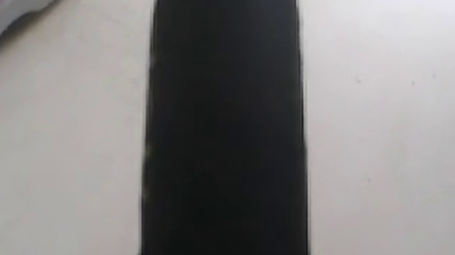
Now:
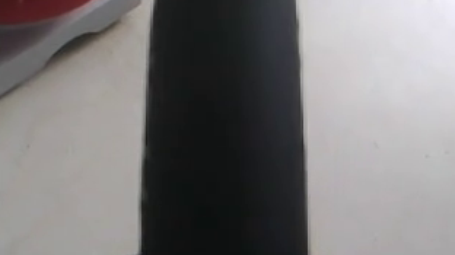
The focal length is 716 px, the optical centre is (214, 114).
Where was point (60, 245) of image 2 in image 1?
[36, 242]
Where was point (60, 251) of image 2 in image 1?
[37, 248]
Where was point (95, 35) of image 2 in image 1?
[39, 14]
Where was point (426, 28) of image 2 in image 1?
out of view
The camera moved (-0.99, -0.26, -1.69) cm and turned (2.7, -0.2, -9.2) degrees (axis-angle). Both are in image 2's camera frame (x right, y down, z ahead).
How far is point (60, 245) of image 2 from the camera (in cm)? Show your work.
Match in image 1: (36, 242)
Lens distortion: small
Corrected for the turn = (36, 242) rotated by (-2.7, 0.2, 9.2) degrees = (16, 247)
Shift in x = 16 - 60 = -44 px
Pixels from centre = 16 - 214 = -198 px
Depth = (focal length · move right - pixels from centre · move ahead) / shift = (716 · (-0.99) - (-198) · (-1.69)) / (-44) = (-708.84 - 334.62) / (-44) = -1043.46 / (-44) = 23.7 cm
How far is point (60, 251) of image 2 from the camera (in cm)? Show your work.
Match in image 1: (37, 248)
Lens distortion: small
Corrected for the turn = (37, 248) rotated by (-2.7, 0.2, 9.2) degrees = (16, 253)
Shift in x = 16 - 60 = -44 px
Pixels from centre = 16 - 214 = -198 px
Depth = (focal length · move right - pixels from centre · move ahead) / shift = (716 · (-0.99) - (-198) · (-1.69)) / (-44) = (-708.84 - 334.62) / (-44) = -1043.46 / (-44) = 23.7 cm
